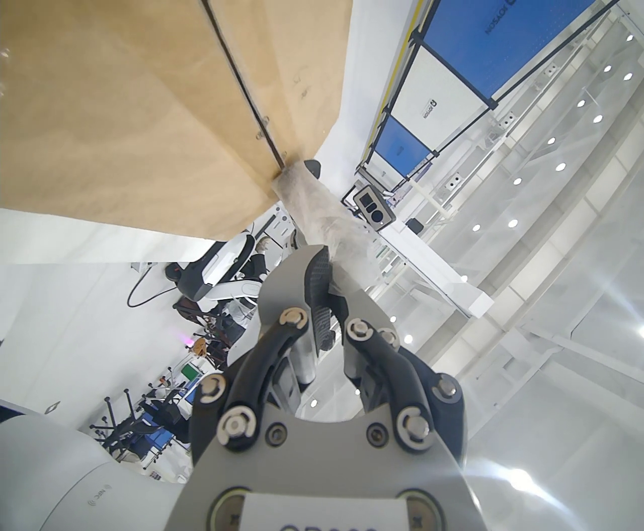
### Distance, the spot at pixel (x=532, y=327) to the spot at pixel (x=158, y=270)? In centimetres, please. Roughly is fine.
~568 cm

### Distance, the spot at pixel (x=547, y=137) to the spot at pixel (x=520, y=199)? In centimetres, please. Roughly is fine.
~175 cm

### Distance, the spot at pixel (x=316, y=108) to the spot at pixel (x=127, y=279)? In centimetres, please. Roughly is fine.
~195 cm

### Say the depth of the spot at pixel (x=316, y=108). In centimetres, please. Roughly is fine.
~25 cm

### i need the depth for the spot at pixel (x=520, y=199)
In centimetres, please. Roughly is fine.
~517 cm

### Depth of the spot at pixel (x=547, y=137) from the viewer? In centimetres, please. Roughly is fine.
~523 cm

